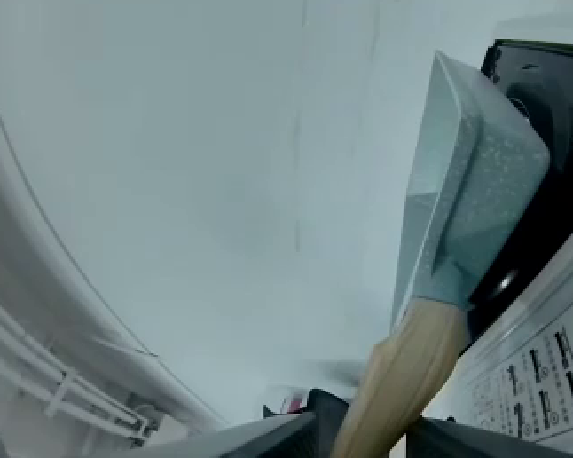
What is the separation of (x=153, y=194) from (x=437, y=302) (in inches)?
28.85

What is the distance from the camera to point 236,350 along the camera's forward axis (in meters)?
1.091

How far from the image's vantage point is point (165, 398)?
2044mm

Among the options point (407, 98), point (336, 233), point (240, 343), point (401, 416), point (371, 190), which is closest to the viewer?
point (401, 416)

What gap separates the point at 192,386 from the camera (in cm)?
160.8

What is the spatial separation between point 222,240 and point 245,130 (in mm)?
305

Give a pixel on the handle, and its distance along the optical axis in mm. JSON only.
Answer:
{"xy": [368, 418], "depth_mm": 81}

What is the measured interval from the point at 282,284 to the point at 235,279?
0.498ft

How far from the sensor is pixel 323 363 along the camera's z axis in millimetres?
969

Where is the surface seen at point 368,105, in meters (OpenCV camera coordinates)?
(0.122, -0.203, 0.413)

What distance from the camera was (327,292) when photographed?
2.357ft

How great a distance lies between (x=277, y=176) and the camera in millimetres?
553

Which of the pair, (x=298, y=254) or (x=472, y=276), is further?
(x=298, y=254)

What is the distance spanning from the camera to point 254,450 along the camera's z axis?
0.211 feet

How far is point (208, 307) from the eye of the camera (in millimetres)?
940

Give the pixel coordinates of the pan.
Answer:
(474, 187)

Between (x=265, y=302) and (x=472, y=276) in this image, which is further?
(x=265, y=302)

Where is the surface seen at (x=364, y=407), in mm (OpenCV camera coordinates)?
(27, 67, 83)

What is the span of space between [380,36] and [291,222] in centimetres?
39.4
